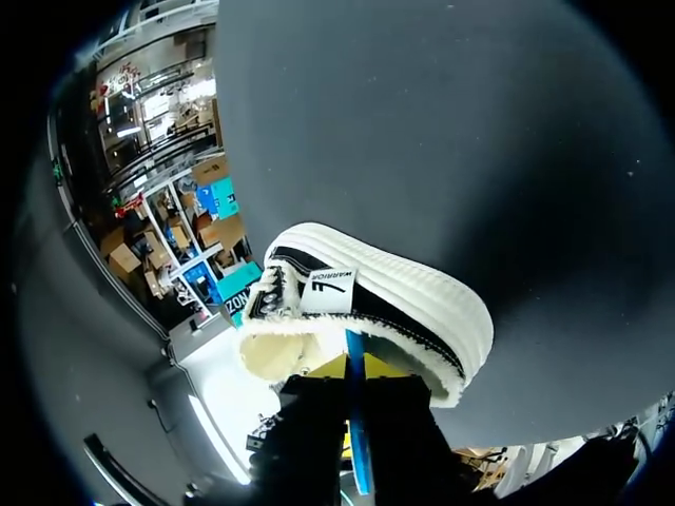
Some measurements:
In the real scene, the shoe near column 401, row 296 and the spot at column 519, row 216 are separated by 76 mm, point to point.
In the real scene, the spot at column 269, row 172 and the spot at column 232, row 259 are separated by 3073 mm, point to point.
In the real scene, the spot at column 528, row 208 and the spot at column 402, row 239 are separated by 82 mm, point to point.
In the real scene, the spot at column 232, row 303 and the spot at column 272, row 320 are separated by 482 mm, point to point.
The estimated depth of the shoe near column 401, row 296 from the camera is 122 mm.
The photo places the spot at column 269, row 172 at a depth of 244 mm.
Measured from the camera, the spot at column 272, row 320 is 135 mm away.
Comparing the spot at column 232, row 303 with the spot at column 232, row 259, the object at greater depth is the spot at column 232, row 259.
